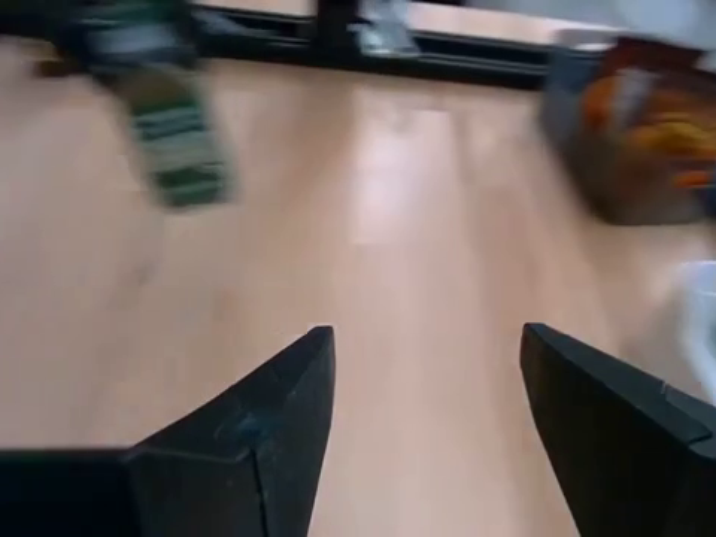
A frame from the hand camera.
Would a person facing the camera need to reach to their left to get the green-labelled spice jar @ 178,134?
Answer:
No
If this photo were printed on thin paper and viewed from the printed side, on which side would the dark tray @ 655,127 be: left or right?
Answer:
Right
